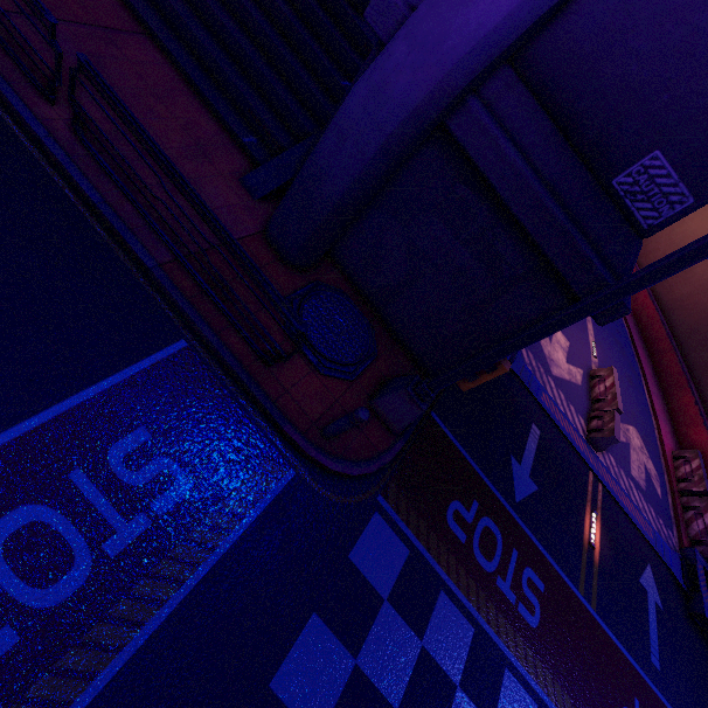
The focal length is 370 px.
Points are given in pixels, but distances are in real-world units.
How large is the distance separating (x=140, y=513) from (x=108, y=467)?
669mm

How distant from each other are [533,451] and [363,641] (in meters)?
7.05

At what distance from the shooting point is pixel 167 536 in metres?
4.44

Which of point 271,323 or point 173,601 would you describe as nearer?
point 173,601

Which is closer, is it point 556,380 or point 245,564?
point 245,564

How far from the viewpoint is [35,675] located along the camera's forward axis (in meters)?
3.37

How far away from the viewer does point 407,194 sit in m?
6.92

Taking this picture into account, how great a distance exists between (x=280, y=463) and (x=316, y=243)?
3.99 metres

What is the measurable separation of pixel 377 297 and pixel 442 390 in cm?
277

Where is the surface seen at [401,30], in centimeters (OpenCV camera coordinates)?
(63, -433, 508)

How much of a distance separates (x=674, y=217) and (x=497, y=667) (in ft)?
25.5

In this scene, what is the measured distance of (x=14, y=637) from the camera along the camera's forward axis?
3.39 meters

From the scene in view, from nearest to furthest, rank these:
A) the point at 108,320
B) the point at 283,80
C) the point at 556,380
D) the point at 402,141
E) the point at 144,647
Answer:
1. the point at 144,647
2. the point at 108,320
3. the point at 402,141
4. the point at 283,80
5. the point at 556,380

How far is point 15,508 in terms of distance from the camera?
12.4 feet

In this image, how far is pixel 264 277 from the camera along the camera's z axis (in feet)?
17.1

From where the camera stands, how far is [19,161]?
5.37 meters

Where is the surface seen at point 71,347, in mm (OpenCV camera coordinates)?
(-3610, -78, 4726)

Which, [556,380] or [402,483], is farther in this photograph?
[556,380]

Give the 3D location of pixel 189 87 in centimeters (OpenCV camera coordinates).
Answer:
(-354, -575, 808)

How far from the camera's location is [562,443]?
1150cm

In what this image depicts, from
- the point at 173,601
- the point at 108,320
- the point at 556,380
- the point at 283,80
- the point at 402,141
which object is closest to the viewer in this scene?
the point at 173,601

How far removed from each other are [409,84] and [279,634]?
24.3ft

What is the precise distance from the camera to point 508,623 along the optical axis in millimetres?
7050
